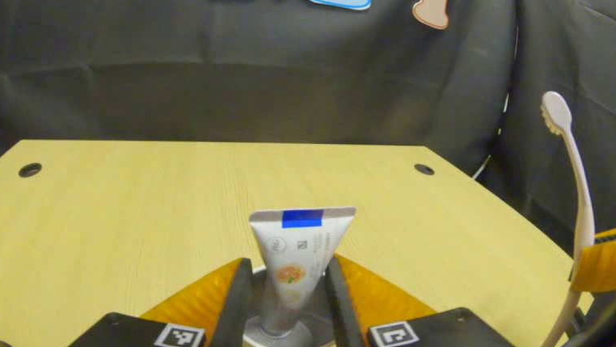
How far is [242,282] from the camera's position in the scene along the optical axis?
0.384 feet

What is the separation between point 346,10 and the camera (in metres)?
0.48

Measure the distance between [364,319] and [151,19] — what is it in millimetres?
622

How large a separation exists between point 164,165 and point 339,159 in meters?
0.38

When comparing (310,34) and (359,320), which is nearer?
(359,320)

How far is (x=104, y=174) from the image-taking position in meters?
0.36

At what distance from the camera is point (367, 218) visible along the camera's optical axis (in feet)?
1.35

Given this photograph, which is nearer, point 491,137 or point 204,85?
point 204,85

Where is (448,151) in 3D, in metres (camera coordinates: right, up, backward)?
(0.452, 0.071, -0.742)

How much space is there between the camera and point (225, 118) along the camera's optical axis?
0.56m

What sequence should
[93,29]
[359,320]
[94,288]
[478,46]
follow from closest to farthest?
[359,320] → [94,288] → [93,29] → [478,46]

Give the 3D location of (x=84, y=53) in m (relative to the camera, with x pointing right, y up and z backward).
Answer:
(-0.502, 0.300, -0.357)

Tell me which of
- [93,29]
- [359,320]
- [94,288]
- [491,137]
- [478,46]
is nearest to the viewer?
[359,320]

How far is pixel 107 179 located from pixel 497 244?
72.5 cm

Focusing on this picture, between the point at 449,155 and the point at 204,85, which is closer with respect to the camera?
the point at 204,85

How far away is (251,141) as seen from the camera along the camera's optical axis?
1.987 feet

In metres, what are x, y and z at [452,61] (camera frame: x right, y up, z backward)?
(0.401, 0.333, -0.561)

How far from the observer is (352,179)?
52.2 cm

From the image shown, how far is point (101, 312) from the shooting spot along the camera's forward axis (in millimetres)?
160

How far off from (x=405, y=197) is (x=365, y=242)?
0.18 metres

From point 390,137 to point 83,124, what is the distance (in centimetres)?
82.8

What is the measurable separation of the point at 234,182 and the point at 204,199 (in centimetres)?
7.4

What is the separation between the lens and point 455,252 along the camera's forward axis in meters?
0.36
